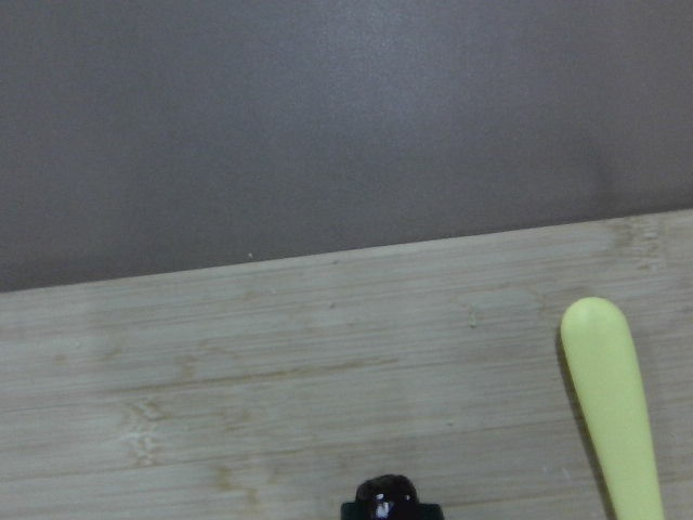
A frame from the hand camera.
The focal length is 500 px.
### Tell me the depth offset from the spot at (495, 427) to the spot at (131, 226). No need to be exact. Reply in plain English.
In this image, the spot at (131, 226) is behind the spot at (495, 427) by roughly 3 cm.

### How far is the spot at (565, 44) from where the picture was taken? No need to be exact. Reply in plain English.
The spot at (565, 44) is at a depth of 20 cm.

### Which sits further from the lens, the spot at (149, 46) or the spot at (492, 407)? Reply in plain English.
Of the spot at (492, 407) and the spot at (149, 46), the more remote from the camera is the spot at (149, 46).

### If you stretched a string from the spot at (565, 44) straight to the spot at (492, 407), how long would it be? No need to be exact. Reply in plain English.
The vector from the spot at (565, 44) to the spot at (492, 407) has a length of 14 cm.

